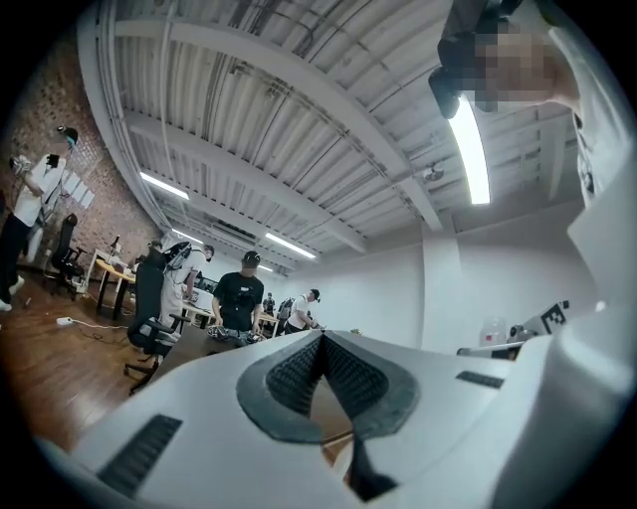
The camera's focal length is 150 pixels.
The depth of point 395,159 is 4.1 feet.
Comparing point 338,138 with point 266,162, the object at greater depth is point 266,162.
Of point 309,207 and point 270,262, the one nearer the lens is point 309,207.
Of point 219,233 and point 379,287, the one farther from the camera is point 219,233.
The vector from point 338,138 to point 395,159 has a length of 2.4 feet.
